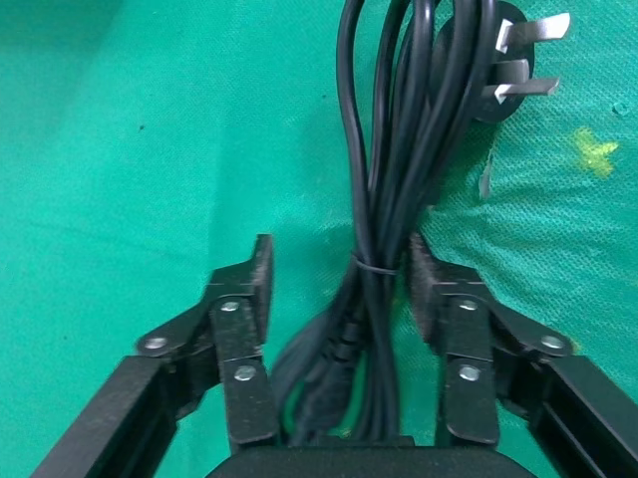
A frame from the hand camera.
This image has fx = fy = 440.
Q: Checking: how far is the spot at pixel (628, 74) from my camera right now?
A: Approximately 14.6 centimetres.
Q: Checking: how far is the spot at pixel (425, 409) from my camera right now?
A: Approximately 18.1 centimetres.
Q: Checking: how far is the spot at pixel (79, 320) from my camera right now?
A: Approximately 24.6 centimetres.
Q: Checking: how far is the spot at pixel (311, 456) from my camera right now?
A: Approximately 7.2 centimetres.
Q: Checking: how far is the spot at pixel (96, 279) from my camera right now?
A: Approximately 23.8 centimetres.
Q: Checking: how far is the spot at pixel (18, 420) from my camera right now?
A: Approximately 27.5 centimetres.
